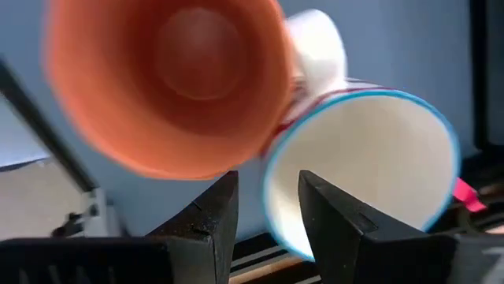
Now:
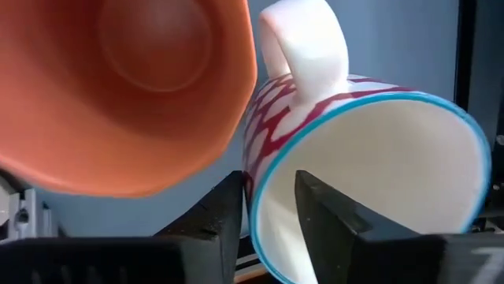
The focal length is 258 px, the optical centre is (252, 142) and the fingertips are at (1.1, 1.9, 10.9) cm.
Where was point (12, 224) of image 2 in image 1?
[86, 218]
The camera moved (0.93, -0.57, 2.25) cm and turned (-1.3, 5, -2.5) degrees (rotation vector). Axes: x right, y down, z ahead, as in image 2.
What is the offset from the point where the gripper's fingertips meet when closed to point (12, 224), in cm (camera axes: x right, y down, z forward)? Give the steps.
In image 1: (86, 218)
Lens distortion: small
Without the rotation = (86, 218) rotated by (1.3, -5, 2.5) degrees = (50, 208)
Parallax in x = 50 − 12 = 38 px
Pixels from centre = 50 − 252 = -202 px
Depth = (focal length × move right − pixels from centre × move ahead) / parallax = (258 × 0.93 − (-202) × 2.25) / 38 = (239.94 − (-454.5)) / 38 = 694.44 / 38 = 18.3 cm
Right of the camera ≈ -17.2 cm
Down from the camera ≈ 5.9 cm
From the fingertips = (right, down, depth) − fingertips = (-17.2, 5.9, 18.3) − (1.1, 1.9, 10.9) = (-18.3, 4.0, 7.4) cm
If I closed now, would that point be between the fingertips? no
